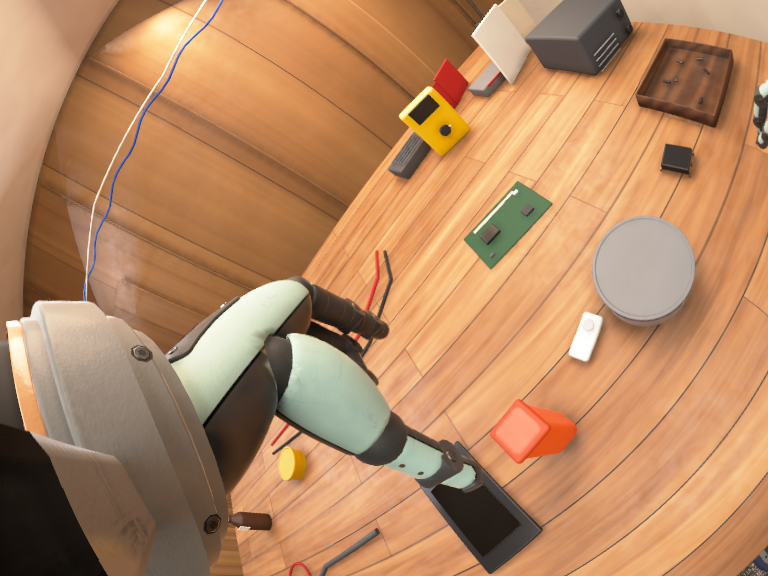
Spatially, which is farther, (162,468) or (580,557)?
(580,557)

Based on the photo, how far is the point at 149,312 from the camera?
1500 millimetres

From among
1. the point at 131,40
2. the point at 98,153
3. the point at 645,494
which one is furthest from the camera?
the point at 98,153

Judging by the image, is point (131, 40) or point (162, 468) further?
point (131, 40)

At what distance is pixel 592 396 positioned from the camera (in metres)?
0.389

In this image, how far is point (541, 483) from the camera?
385mm

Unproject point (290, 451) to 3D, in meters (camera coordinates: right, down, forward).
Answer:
(-0.292, 0.511, 0.857)

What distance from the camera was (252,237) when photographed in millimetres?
1572

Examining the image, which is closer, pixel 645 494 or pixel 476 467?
pixel 476 467

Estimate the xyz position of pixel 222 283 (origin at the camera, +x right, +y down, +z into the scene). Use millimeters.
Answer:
(-926, -26, 1633)

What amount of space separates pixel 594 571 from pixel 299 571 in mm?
829

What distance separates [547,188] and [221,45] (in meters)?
1.489

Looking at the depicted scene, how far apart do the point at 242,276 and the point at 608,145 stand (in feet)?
5.742

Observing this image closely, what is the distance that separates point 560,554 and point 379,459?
19.51 inches

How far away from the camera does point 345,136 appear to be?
4.838ft

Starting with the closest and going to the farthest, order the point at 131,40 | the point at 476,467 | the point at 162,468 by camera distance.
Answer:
the point at 162,468 → the point at 476,467 → the point at 131,40

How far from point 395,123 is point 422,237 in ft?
3.258

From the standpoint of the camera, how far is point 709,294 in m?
0.287

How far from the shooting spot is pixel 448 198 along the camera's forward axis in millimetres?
848

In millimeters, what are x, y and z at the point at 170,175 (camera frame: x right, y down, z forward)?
(-1058, -557, 1231)

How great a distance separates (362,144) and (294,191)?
0.434 metres

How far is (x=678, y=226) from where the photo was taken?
35.4 centimetres

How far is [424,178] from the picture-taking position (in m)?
0.981
